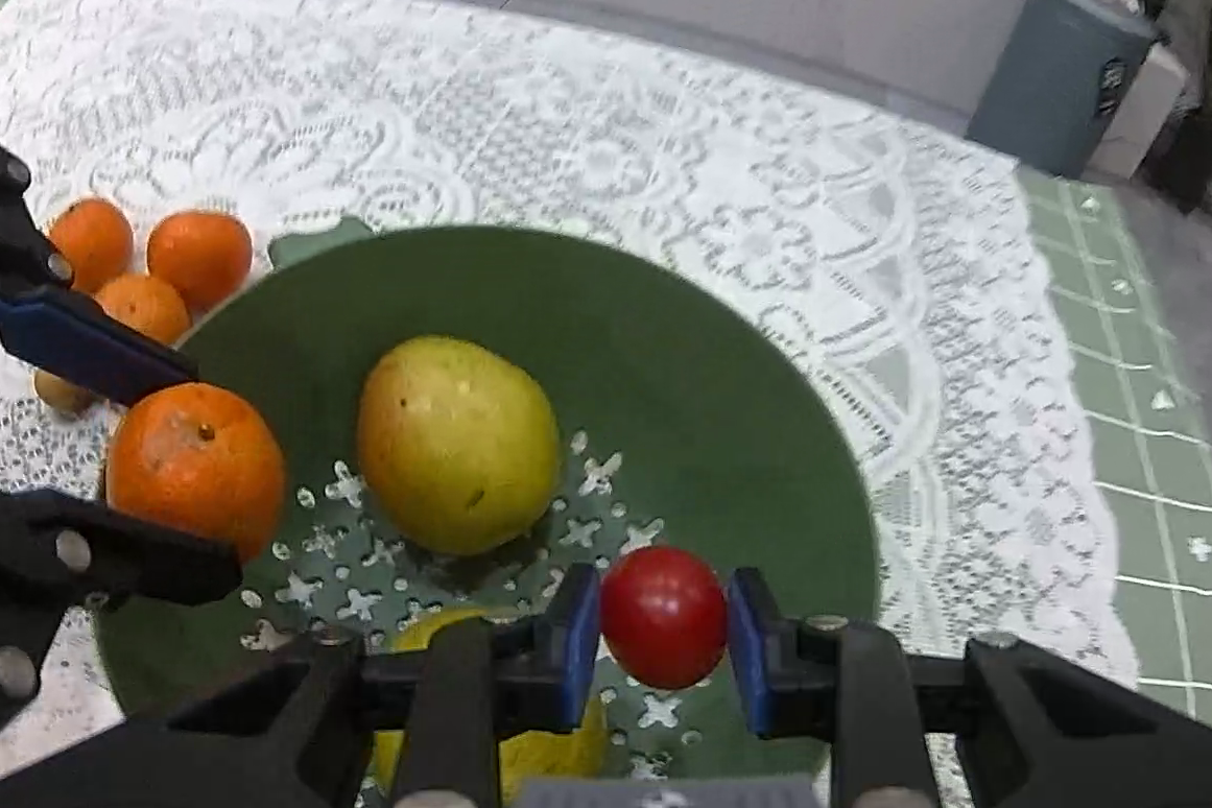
Input: If the robot picked up the green bowl @ (698, 444) and set it down at the orange @ (194, 462), would the object move farther from the camera or closer to the camera?
A) closer
B) farther
Output: A
Input: Moving the orange @ (194, 462) toward the green bowl @ (698, 444): is that a move to the left or to the right in this view?
A) right
B) left
Output: A
Input: With respect to the camera, is the orange @ (194, 462) moved farther or closer when it's brought to the yellow fruit @ (460, 448)?
A) farther
B) closer
Output: A
Input: The orange @ (194, 462): which way does the yellow fruit @ (460, 448) have to move to get there, right or left?
A) left
B) right
Output: A
Input: Given a maximum jaw aperture of 10 cm, is the yellow fruit @ (460, 448) narrow enough to be grasped between the jaws?
A) No
B) Yes
Output: B
